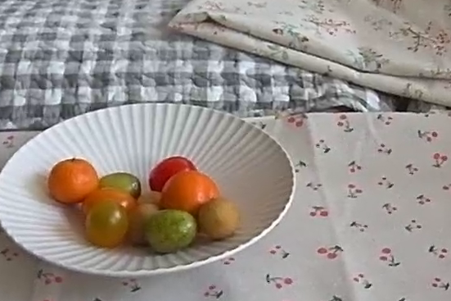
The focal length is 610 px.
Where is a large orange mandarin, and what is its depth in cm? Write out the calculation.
Location: (186, 189)
Opposite edges: (163, 186), (216, 196)
Apparent span = √((216 − 163)² + (196 − 186)²) = 54 px
True span ≈ 3.6 cm
Depth = focal length × true span ÷ apparent span = 610 × 3.6 ÷ 54 = 40.7 cm
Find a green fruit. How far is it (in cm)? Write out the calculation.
Location: (172, 230)
Opposite edges: (146, 231), (196, 231)
Apparent span = 196 − 146 = 50 px
True span ≈ 3.1 cm
Depth = focal length × true span ÷ apparent span = 610 × 3.1 ÷ 50 = 37.8 cm
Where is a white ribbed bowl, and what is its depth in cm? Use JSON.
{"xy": [131, 138], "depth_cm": 50.1}
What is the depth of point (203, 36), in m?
0.589
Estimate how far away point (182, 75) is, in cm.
56.6
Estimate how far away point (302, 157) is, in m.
0.504
